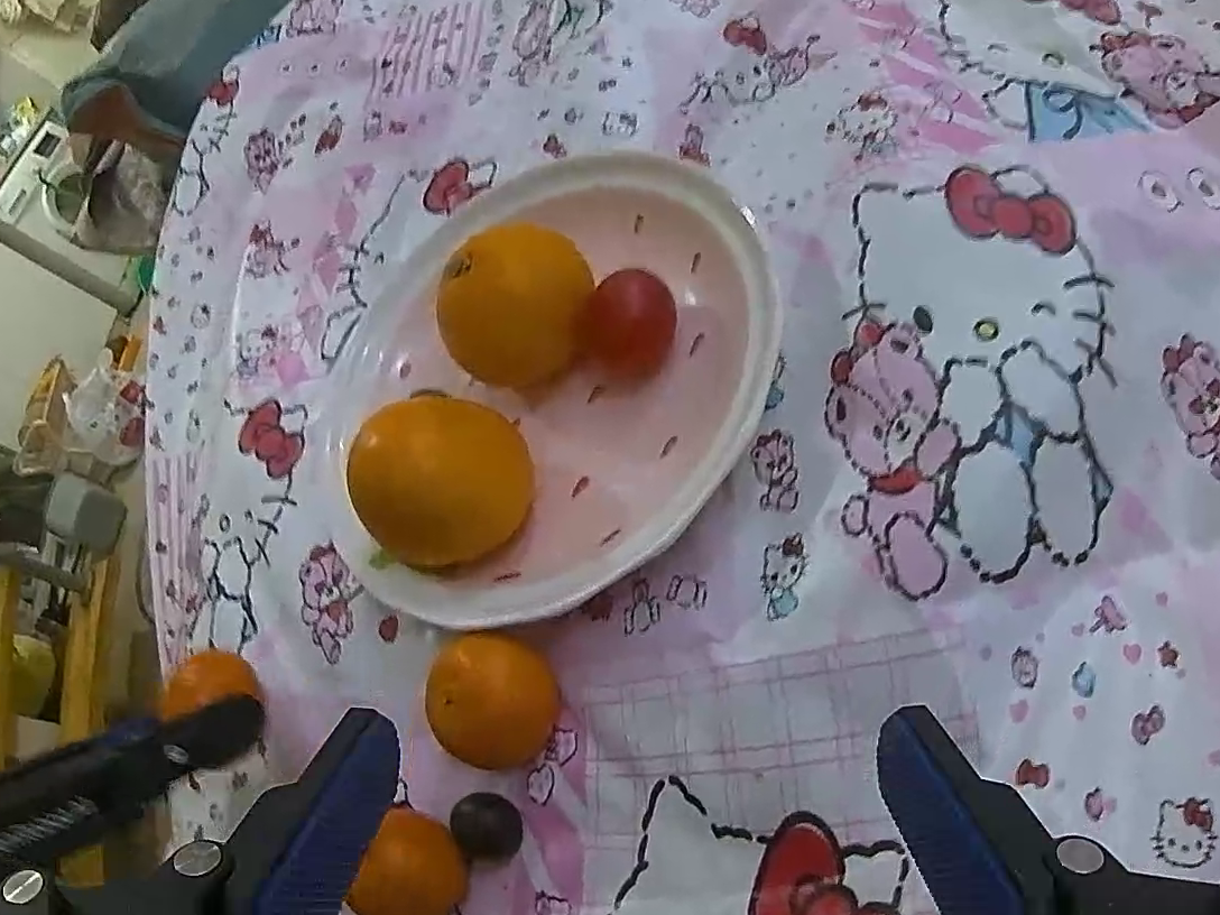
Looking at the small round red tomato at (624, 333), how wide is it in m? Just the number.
0.033

